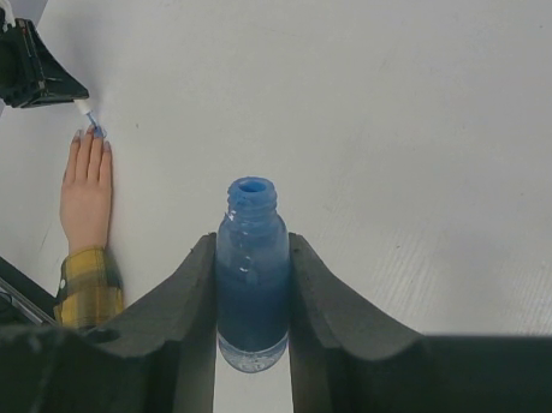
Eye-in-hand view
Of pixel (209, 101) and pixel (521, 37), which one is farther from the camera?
Between pixel (521, 37) and pixel (209, 101), the one lying at greater depth is pixel (209, 101).
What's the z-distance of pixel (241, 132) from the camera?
Measured from the camera, pixel (241, 132) is 569 millimeters away.
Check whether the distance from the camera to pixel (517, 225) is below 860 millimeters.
Yes.
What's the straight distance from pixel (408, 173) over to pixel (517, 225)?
Pixel (408, 173) and pixel (517, 225) are 111 millimeters apart.
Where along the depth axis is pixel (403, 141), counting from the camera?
The image puts pixel (403, 141) at a depth of 489 millimeters.
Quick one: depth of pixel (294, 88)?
Pixel (294, 88) appears at a camera distance of 548 millimeters.
